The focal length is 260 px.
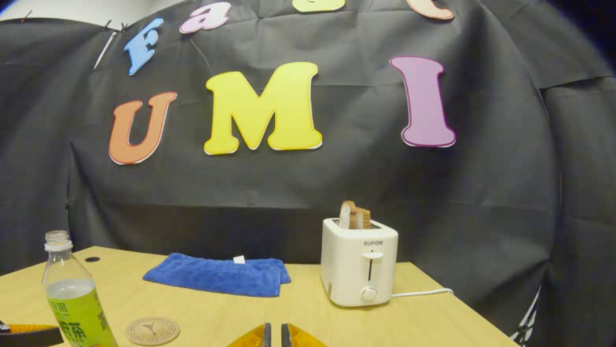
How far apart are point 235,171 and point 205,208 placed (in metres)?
0.151

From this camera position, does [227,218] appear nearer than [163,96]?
Yes

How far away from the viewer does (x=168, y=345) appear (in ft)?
0.755

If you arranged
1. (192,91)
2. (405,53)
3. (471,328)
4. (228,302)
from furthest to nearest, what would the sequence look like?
(192,91) → (405,53) → (228,302) → (471,328)

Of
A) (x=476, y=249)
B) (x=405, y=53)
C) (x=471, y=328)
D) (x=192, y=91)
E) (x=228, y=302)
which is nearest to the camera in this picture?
(x=471, y=328)

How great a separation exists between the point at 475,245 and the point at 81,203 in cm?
147.7

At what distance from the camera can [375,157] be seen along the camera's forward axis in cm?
64.1

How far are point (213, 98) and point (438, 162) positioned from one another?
2.315 ft

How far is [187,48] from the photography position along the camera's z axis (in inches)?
31.77

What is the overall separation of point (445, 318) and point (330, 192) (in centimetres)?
44.2

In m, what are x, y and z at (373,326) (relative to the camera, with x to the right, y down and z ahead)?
(0.118, 0.277, 0.329)

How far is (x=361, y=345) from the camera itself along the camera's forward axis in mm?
275

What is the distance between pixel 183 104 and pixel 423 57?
2.586 feet

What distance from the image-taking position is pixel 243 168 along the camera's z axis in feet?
2.290

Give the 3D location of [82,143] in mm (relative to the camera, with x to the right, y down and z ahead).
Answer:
(-968, -216, 764)

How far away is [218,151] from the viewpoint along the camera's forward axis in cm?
71.9

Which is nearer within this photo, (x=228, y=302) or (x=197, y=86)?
(x=228, y=302)

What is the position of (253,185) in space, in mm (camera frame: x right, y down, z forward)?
(-151, 35, 686)

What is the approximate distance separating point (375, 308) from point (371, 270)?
0.095 m

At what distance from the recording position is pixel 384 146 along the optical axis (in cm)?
63.6

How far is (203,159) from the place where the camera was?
717 millimetres

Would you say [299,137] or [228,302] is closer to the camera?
[228,302]

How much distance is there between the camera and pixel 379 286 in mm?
402
